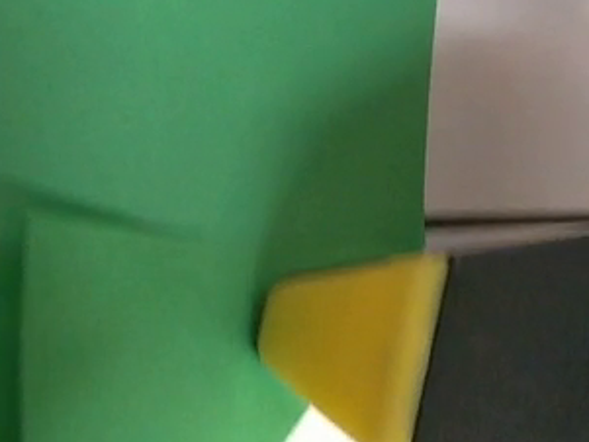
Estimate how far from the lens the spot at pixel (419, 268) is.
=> approx. 12.0 centimetres
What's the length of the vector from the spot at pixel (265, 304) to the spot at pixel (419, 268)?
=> approx. 4.0 centimetres
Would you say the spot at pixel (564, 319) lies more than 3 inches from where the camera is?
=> yes
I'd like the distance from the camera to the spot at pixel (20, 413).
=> approx. 12.0 centimetres
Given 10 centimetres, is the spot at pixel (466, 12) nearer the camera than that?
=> no
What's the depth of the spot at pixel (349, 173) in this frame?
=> approx. 16.4 centimetres
